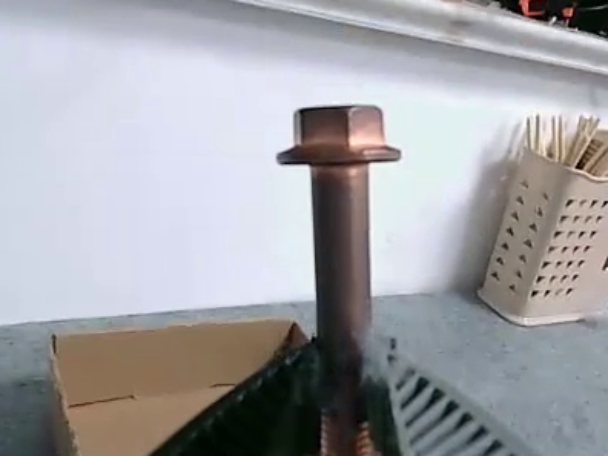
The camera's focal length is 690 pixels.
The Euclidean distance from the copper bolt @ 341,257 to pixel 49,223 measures 38.5 cm.
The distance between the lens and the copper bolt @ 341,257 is 11.6 cm.
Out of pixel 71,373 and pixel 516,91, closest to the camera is pixel 71,373.
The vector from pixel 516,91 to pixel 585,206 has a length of 11.7 cm.
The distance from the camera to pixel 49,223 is 46.3 cm.
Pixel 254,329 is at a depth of 45.3 cm.
